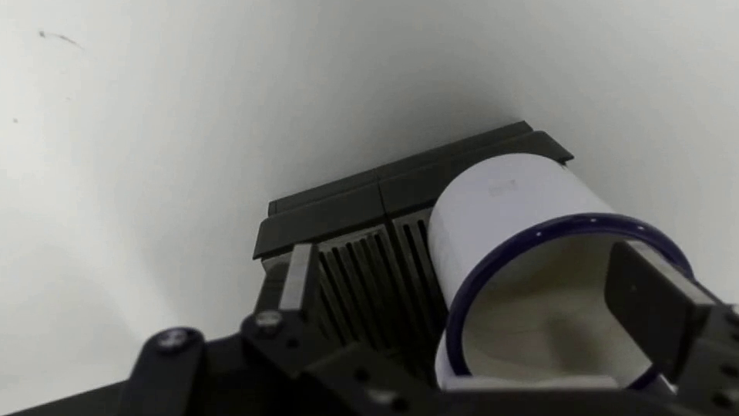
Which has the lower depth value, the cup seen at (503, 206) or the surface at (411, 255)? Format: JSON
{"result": "cup seen at (503, 206)"}
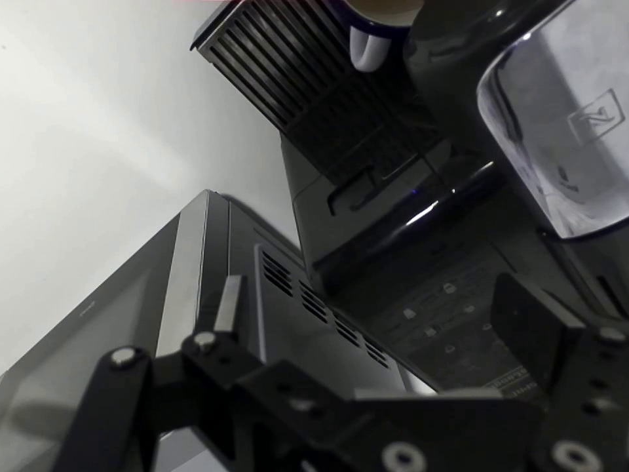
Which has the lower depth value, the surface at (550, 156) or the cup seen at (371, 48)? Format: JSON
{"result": "surface at (550, 156)"}
